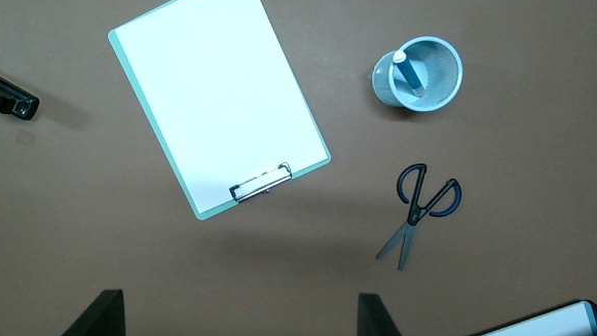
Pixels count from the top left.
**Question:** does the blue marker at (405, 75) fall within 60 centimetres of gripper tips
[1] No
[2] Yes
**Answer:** 2

